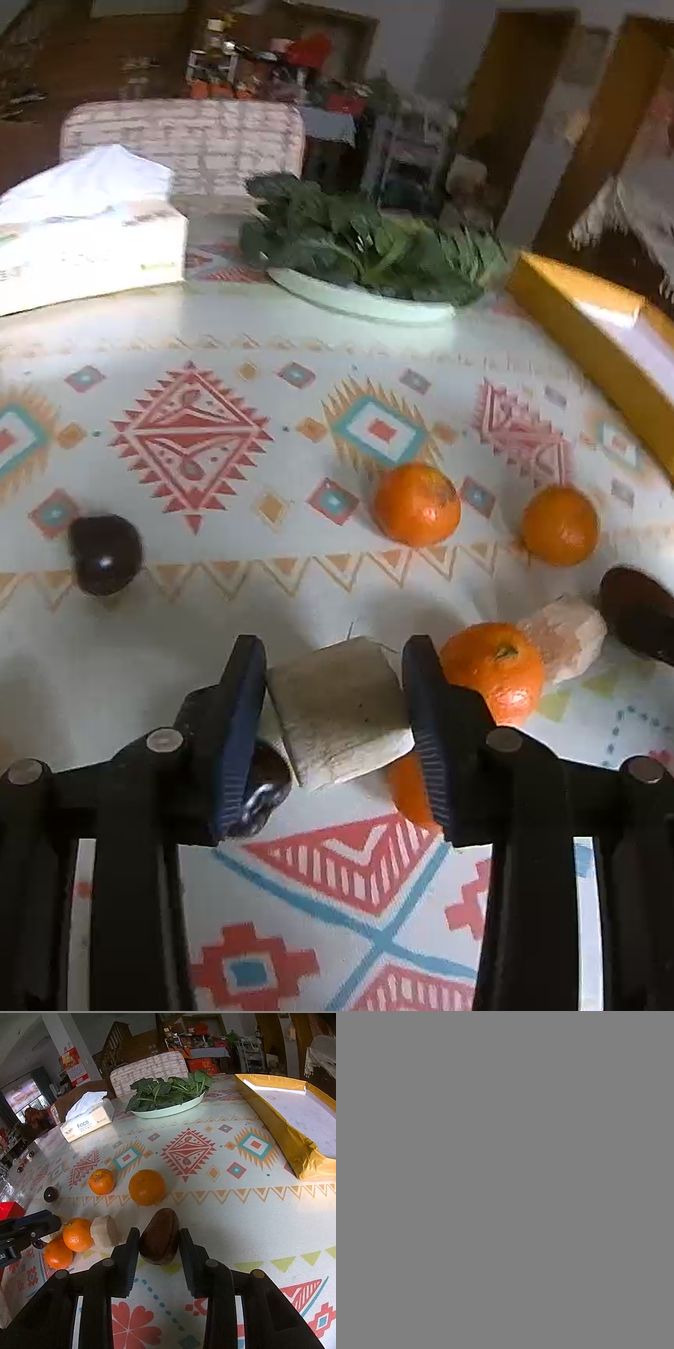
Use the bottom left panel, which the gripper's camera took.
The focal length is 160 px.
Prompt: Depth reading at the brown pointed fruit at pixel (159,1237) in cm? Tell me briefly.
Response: 10.2 centimetres or so.

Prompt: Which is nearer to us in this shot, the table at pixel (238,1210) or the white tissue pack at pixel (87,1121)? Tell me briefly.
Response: The table is closer.

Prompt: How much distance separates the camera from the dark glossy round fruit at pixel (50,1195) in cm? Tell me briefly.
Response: About 20.3 centimetres from the camera.

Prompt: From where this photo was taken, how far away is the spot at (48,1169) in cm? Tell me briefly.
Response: The depth is 31.1 centimetres.

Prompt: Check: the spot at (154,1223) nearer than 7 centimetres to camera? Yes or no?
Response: no

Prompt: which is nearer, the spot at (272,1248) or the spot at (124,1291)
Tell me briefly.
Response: The spot at (124,1291), I think.

